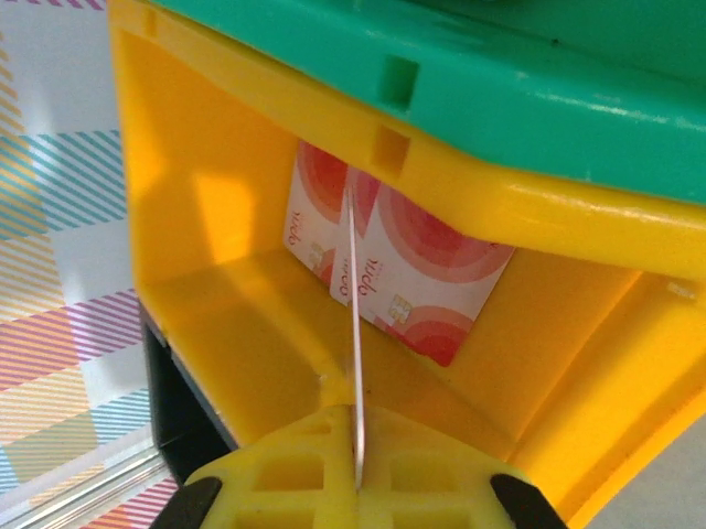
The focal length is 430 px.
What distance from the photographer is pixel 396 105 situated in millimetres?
63

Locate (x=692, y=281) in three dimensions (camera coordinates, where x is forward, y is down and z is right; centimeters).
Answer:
(6.9, 0.2, 5.5)

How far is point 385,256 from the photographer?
6.67 inches

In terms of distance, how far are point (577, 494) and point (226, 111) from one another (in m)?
0.163

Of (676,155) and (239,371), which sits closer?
(676,155)

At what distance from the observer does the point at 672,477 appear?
0.401 feet

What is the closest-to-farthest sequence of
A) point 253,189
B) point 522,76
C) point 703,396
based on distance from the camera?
point 522,76
point 703,396
point 253,189

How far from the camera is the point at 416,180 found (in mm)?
63

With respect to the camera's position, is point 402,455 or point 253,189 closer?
point 402,455

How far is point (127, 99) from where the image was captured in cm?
14.2

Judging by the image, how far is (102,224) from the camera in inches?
15.46

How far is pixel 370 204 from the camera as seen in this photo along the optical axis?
0.168 m

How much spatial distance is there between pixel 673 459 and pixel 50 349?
1.664 feet

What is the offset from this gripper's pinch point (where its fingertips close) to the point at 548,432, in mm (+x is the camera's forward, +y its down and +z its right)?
(5, 3, 44)

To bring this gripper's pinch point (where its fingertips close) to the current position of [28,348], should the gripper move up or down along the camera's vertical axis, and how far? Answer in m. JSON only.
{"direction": "down", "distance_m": 0.046}

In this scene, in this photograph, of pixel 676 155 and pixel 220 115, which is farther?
pixel 220 115

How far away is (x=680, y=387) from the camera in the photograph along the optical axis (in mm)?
82

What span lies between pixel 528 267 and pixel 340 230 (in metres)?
0.081

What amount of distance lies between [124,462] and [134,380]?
0.176m

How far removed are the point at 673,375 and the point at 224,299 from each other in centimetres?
16.6

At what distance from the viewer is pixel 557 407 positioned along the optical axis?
0.097 metres

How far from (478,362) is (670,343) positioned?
83 millimetres

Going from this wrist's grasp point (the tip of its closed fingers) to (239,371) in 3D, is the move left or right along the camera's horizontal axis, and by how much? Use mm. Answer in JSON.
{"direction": "left", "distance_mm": 43}

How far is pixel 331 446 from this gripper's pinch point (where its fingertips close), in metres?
0.022

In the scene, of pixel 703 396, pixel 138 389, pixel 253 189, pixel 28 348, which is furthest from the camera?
pixel 138 389

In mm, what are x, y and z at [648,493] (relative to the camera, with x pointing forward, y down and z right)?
(129, 68, 90)

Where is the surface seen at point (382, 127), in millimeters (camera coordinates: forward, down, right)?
(66, -21, 5)
